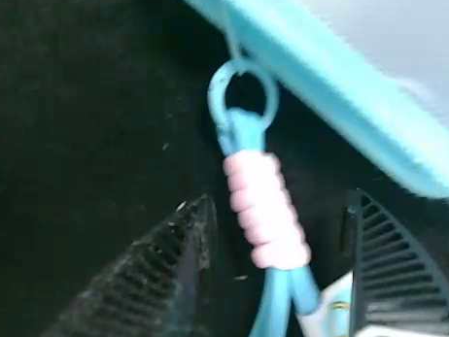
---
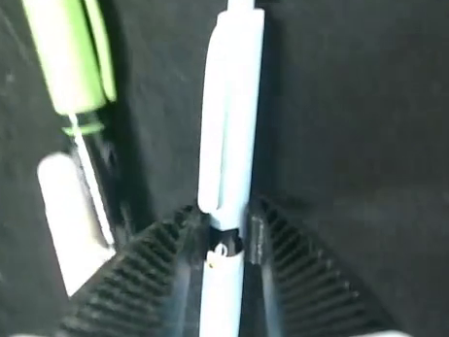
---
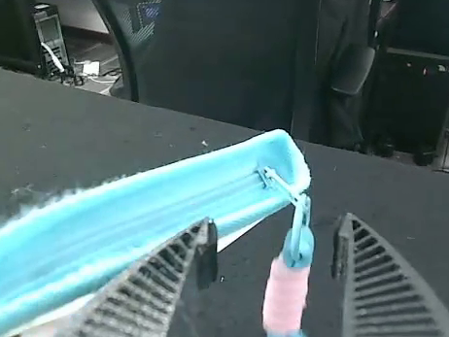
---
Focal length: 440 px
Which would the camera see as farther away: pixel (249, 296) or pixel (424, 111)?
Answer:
pixel (424, 111)
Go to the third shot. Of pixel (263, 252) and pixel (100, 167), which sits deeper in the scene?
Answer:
pixel (100, 167)
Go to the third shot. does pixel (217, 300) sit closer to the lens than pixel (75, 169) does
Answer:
yes
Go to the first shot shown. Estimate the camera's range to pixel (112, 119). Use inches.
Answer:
about 5.2 inches
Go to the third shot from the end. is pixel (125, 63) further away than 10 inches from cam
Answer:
no
